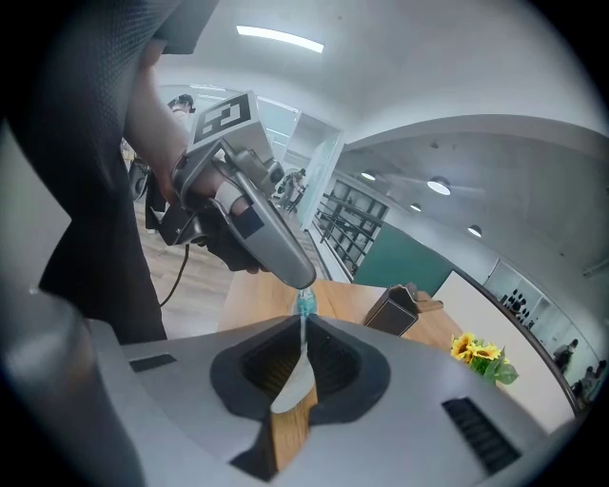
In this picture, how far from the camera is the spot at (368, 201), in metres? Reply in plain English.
It's 4.70 meters away.

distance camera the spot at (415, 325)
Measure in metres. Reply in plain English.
About 0.40 meters.

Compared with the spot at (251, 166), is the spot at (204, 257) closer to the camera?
No.

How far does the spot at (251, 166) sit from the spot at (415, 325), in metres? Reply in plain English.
My estimate is 0.64 meters.

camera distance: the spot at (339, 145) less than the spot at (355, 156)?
Yes.

